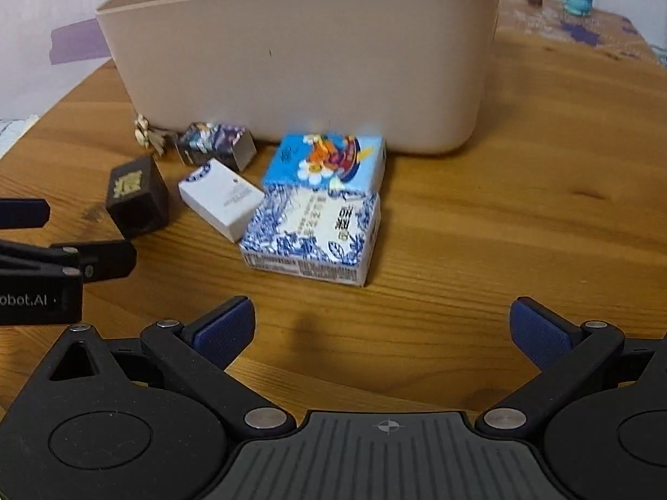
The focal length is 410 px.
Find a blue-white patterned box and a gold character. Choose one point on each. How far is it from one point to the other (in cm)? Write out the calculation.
Blue-white patterned box: at (312, 230), depth: about 19.8 cm
Gold character: at (126, 185), depth: about 21.2 cm
Difference in the image plane: about 12.5 cm
Depth difference = 21.2 - 19.8 = 1.4 cm
Total distance = sqrt(difference in the image plane^2 + depth difference^2) = sqrt(12.5^2 + 1.4^2) = 12.6 cm
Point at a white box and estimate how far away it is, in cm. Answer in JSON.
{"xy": [222, 200], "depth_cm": 22.4}
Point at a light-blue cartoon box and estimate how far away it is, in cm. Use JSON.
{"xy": [328, 160], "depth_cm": 23.5}
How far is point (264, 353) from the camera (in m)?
0.176
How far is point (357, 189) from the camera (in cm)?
22.0
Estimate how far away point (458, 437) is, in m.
0.054
